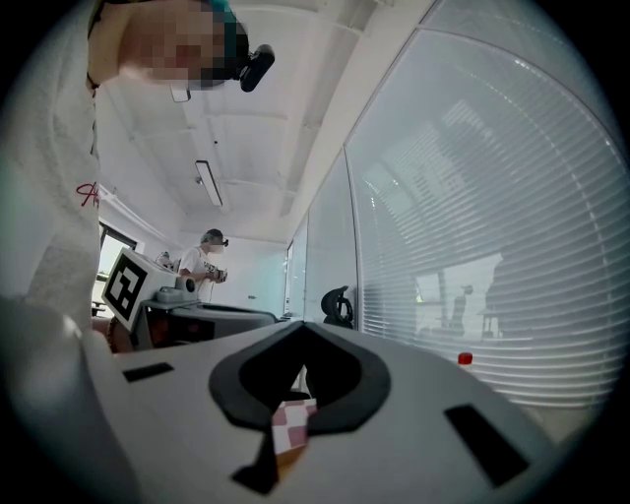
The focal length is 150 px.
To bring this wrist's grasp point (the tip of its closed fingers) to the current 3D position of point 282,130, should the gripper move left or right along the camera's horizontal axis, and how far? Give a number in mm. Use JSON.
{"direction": "left", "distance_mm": 399}

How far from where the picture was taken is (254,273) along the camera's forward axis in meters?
3.529

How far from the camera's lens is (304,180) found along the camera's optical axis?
2.484 m

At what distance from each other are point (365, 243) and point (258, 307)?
3267 millimetres

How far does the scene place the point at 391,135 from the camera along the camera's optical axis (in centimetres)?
59.6

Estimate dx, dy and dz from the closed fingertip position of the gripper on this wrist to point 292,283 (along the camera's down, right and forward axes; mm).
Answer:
(568, -298, 2614)

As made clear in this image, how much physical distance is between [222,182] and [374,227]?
2.998 meters

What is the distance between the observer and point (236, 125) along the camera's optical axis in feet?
5.486

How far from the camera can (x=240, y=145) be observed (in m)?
2.010

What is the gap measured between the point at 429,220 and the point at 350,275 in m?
0.541

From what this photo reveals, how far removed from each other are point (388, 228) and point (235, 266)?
141.46 inches

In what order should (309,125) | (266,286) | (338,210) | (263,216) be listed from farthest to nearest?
(263,216) → (266,286) → (309,125) → (338,210)

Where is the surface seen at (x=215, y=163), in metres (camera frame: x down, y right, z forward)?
(-1.537, -1.661, 2.150)

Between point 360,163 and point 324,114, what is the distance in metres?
1.541

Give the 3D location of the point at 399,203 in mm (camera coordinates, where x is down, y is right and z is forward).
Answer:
(-207, 392, 574)

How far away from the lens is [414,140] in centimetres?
46.6

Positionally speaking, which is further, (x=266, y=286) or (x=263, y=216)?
(x=263, y=216)

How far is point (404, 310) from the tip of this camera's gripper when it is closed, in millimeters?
571

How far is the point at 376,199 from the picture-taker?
724mm

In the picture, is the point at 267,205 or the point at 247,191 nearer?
the point at 247,191

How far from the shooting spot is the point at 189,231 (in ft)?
10.859

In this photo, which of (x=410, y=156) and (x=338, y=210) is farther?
(x=338, y=210)

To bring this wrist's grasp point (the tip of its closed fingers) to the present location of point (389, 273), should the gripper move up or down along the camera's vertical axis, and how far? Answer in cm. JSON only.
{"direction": "down", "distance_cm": 4.6}

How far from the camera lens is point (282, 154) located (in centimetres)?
219.2

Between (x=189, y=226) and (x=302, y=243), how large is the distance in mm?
3334

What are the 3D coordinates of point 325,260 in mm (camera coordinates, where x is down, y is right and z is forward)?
(86, 143, 1316)

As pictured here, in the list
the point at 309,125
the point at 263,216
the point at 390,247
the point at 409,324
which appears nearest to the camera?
the point at 409,324
